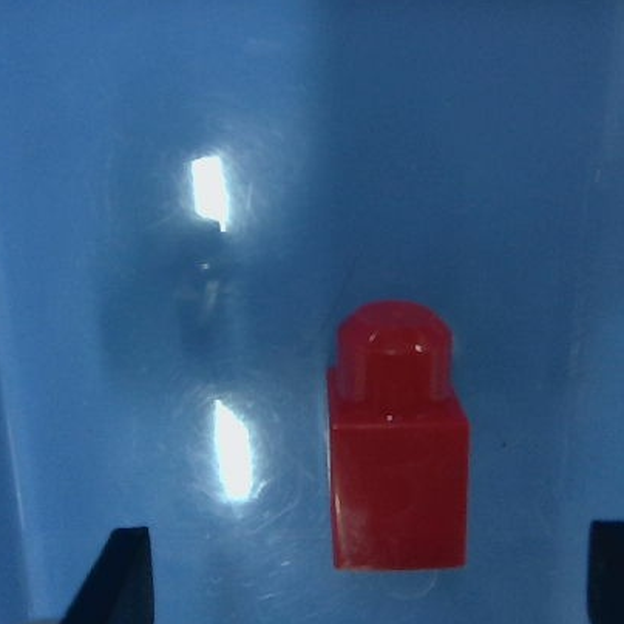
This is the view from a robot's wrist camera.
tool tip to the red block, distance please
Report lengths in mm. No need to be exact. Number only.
27
